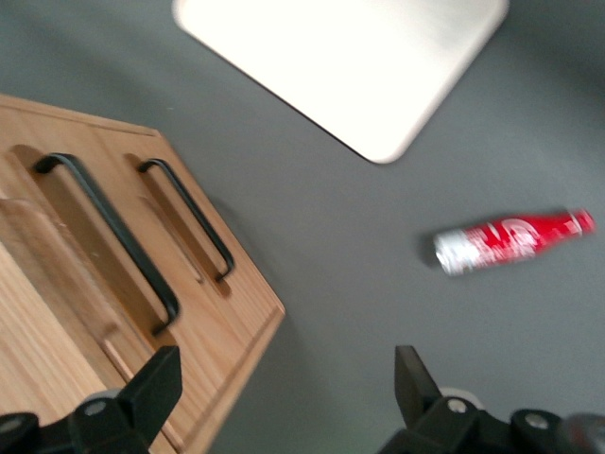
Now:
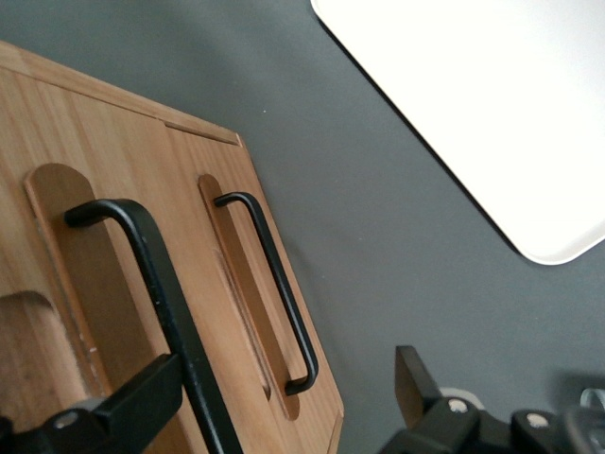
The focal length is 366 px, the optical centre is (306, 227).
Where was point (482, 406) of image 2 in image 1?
[379, 277]
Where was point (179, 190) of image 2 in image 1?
[108, 162]
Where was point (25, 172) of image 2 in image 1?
[8, 149]
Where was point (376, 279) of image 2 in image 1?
[280, 207]
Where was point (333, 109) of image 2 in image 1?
[216, 94]
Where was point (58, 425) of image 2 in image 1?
on the gripper
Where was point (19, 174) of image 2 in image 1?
[5, 149]
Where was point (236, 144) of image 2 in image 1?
[154, 135]
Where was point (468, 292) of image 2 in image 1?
[344, 197]
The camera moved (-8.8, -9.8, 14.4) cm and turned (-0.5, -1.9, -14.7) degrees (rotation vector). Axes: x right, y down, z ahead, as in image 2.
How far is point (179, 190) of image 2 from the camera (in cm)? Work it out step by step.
In image 1: (108, 162)
Lens distortion: small
With the camera's turn undone = (108, 162) rotated by (0.5, 1.9, 14.7) degrees = (146, 114)
Disparity in y = 114 - 190 = -76 px
Pixels from centre = 114 - 227 = -113 px
Depth = (focal length * move down - pixels from centre * move ahead) / disparity = (366 * (-9.8) - (-113) * 14.4) / (-76) = (-3586.8 - (-1627.2)) / (-76) = -1959.6 / (-76) = 25.8 cm
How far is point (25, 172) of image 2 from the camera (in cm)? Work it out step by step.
In image 1: (8, 149)
Lens distortion: small
With the camera's turn undone = (8, 149) rotated by (0.5, 1.9, 14.7) degrees = (56, 78)
Disparity in y = 78 - 172 = -94 px
Pixels from centre = 78 - 227 = -149 px
Depth = (focal length * move down - pixels from centre * move ahead) / disparity = (366 * (-9.8) - (-149) * 14.4) / (-94) = (-3586.8 - (-2145.6)) / (-94) = -1441.2 / (-94) = 15.3 cm
